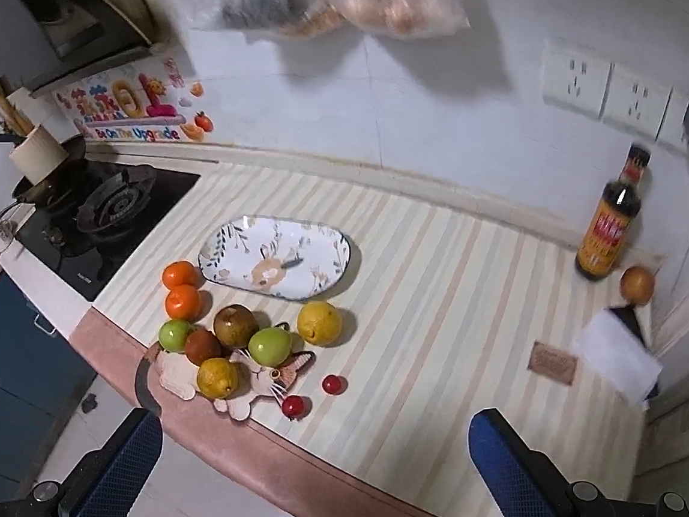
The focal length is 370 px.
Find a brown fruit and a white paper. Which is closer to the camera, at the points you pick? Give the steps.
Brown fruit: pixel (235, 323), depth ≈ 52.5 cm
White paper: pixel (612, 351), depth ≈ 41.3 cm
Comparison: 41.3 < 52.5
Closer: white paper
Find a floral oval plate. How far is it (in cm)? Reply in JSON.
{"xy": [285, 259], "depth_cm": 63.4}
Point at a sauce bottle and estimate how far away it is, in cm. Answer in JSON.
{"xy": [619, 207], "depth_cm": 36.8}
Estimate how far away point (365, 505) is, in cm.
40.4
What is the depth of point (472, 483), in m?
0.390
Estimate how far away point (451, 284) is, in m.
0.549
